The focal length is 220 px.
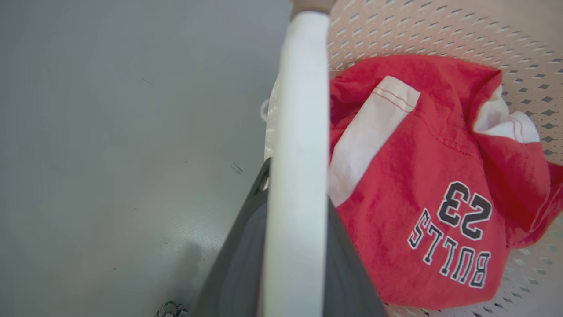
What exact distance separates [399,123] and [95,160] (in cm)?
35.5

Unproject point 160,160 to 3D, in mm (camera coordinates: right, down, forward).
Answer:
(-171, 11, 302)

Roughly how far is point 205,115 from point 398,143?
0.27 metres

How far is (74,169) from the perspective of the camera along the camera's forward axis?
270mm

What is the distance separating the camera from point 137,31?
0.29 m

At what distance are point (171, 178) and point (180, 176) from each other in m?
0.01

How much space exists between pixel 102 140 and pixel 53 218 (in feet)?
0.38

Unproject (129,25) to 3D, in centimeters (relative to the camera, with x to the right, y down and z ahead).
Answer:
(-21.0, -17.5, 28.6)

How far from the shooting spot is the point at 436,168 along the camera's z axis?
0.14m

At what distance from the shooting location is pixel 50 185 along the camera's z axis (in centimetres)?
26.1

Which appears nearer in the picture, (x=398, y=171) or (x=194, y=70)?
(x=398, y=171)

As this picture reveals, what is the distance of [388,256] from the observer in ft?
0.41

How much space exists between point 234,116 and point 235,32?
12.8cm

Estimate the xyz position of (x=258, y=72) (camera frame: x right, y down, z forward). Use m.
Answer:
(-0.035, -0.124, 0.333)

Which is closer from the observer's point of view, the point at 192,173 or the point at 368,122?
the point at 368,122

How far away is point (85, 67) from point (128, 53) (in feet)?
0.19

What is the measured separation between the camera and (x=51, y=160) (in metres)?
0.26

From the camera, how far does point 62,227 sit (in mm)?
266

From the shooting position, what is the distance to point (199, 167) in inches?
12.35

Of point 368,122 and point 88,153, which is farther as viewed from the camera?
point 88,153

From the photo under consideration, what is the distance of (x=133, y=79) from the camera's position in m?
0.29
